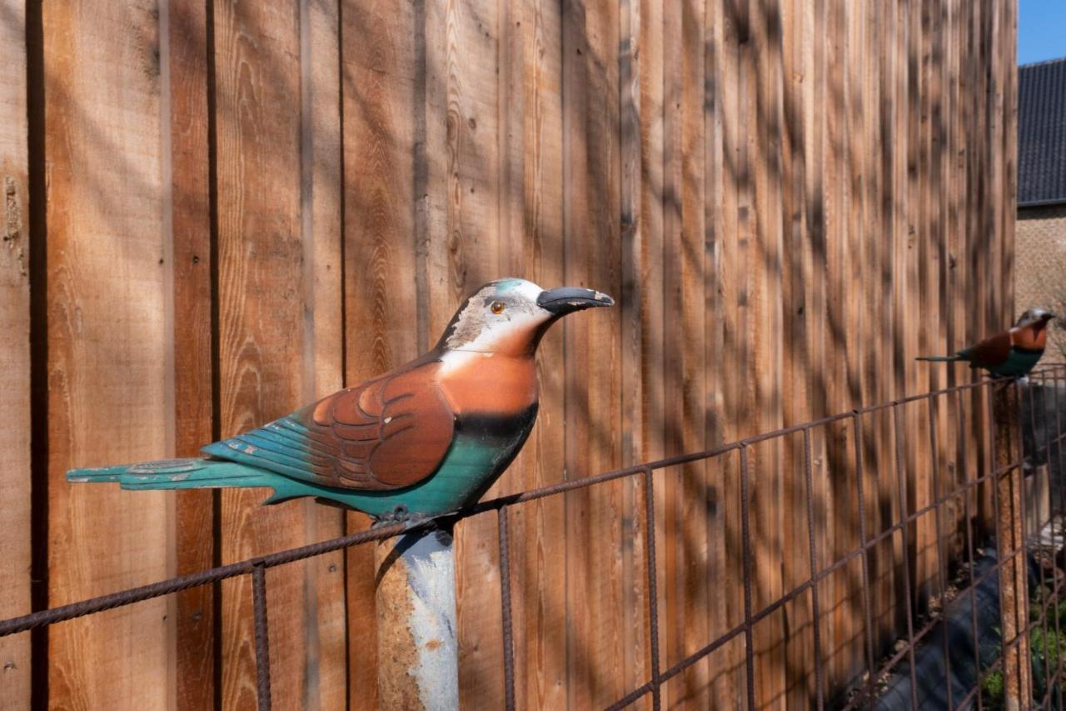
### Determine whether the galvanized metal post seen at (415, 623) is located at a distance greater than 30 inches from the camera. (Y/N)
N

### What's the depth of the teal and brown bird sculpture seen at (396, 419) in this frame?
around 22.4 inches

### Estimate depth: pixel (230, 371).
around 28.2 inches

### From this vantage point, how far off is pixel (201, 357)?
around 27.4 inches

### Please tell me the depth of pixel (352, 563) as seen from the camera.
around 31.6 inches

